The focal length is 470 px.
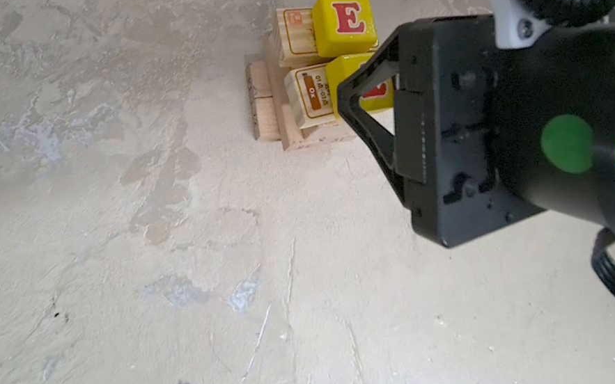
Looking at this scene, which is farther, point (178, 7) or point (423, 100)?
point (178, 7)

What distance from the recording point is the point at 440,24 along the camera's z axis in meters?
0.132

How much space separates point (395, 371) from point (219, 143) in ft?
0.580

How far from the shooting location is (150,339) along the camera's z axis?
28.4 centimetres

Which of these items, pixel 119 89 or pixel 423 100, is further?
pixel 119 89

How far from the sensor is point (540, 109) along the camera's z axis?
133 millimetres

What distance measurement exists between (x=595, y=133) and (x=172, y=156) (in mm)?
240

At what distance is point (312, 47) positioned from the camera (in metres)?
0.256

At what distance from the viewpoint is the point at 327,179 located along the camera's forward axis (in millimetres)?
328

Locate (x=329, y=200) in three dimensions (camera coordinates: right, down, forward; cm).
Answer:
(1.4, 0.3, 32.6)

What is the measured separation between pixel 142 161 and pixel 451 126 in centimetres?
21.2

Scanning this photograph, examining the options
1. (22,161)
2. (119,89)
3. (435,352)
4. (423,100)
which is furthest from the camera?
(435,352)

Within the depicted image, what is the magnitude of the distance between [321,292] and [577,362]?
0.196 metres

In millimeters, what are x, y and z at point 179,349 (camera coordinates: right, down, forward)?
(-75, 81, 288)

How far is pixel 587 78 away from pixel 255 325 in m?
0.231

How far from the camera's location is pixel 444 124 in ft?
0.459

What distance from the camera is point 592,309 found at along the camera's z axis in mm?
374

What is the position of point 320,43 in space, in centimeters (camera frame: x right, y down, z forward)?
(0.6, -7.9, 25.2)

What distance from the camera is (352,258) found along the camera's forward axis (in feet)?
1.068

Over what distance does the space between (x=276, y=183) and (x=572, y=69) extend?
8.39 inches

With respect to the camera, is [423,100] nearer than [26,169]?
Yes

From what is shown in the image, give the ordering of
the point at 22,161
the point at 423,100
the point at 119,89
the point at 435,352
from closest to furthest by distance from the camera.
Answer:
the point at 423,100, the point at 22,161, the point at 119,89, the point at 435,352

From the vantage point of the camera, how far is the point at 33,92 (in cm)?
28.0
